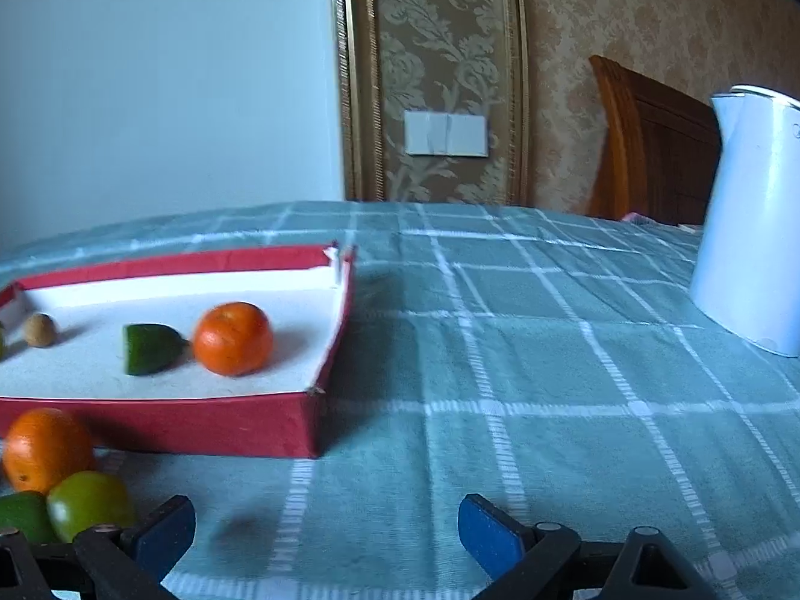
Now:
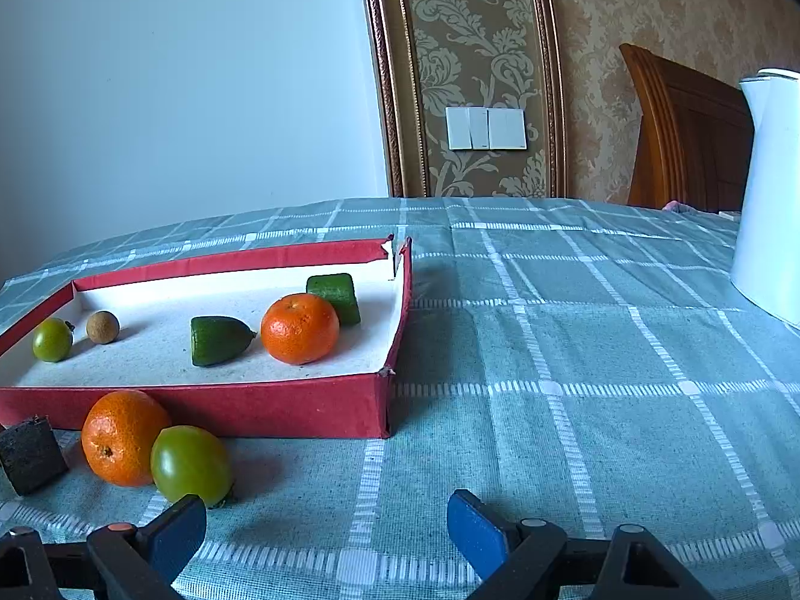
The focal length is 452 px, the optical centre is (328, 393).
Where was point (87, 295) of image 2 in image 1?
[29, 295]
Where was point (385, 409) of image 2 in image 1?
[313, 428]
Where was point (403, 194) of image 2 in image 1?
[357, 198]
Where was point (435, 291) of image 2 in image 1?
[378, 301]
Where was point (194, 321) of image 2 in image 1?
[127, 328]
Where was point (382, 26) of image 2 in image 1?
[347, 27]
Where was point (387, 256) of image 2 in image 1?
[329, 263]
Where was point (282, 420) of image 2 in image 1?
[207, 438]
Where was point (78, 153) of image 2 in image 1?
[34, 146]
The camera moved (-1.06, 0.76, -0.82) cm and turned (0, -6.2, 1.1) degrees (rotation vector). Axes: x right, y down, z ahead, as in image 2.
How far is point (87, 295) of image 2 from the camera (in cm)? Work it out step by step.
Match in image 1: (29, 295)
Lens distortion: too large to triangulate
Depth by eye ≈ 38.8 cm
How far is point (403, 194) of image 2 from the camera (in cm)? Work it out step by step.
Match in image 1: (357, 198)
Lens distortion: too large to triangulate
Depth by eye ≈ 79.6 cm
